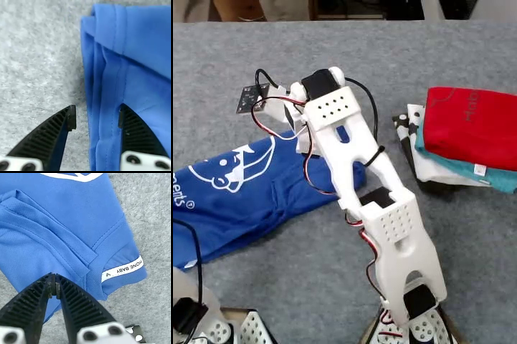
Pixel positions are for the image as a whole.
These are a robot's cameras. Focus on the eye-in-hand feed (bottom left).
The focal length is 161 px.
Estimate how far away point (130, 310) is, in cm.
21.4
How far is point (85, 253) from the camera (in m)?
0.169
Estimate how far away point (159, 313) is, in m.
0.219
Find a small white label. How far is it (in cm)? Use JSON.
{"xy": [121, 269], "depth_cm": 17.5}
